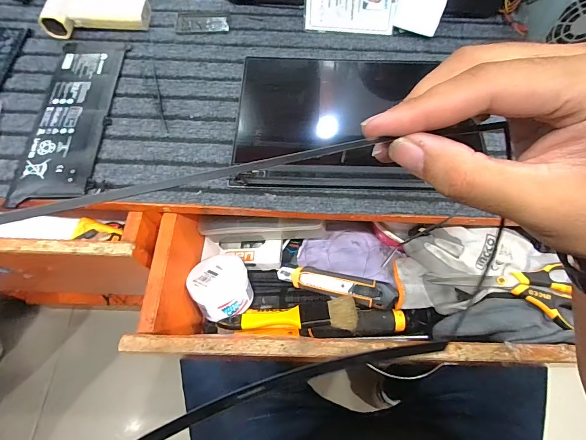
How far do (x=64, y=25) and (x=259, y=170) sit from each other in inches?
14.95

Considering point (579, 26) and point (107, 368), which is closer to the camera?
point (579, 26)

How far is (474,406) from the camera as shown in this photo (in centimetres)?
48.6

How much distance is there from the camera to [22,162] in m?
0.458

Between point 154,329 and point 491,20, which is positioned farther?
point 491,20

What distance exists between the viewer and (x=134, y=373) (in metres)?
1.087

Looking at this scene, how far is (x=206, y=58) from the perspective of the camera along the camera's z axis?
1.707 feet

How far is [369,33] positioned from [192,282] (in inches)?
17.76

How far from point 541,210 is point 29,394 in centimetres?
136.9

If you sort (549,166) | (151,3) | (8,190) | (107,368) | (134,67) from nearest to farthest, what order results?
(549,166), (8,190), (134,67), (151,3), (107,368)

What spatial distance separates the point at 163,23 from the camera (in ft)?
1.826

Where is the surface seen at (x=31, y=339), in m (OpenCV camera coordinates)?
(-0.809, 0.374, 1.150)

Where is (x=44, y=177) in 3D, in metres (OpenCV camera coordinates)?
(-0.294, -0.050, 0.439)

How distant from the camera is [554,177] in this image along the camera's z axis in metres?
0.124

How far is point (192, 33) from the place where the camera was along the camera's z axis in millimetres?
544

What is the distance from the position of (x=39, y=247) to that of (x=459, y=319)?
49.2 cm

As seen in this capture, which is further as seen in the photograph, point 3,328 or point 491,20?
point 3,328

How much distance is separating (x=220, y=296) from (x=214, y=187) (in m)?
0.144

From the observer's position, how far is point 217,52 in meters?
0.523

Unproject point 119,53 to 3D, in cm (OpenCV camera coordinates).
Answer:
(-25.0, -24.2, 52.7)

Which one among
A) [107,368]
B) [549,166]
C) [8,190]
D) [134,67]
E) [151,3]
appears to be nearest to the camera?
[549,166]

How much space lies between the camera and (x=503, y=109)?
124 millimetres

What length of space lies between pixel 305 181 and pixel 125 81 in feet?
0.980
